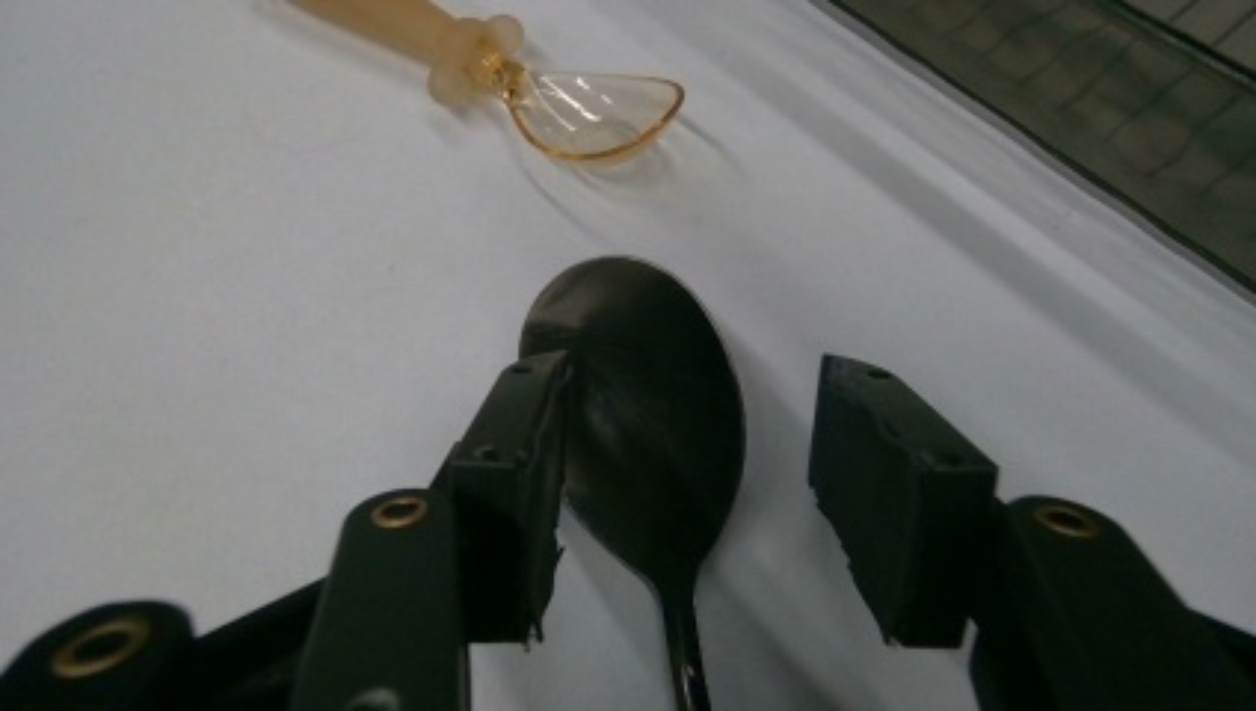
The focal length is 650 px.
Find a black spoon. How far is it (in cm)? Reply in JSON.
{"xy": [638, 368], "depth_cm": 9.4}
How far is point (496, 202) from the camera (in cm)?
13.6
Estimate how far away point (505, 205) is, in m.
0.136
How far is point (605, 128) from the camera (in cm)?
14.2
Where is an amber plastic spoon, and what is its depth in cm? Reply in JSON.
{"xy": [593, 114], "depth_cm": 14.4}
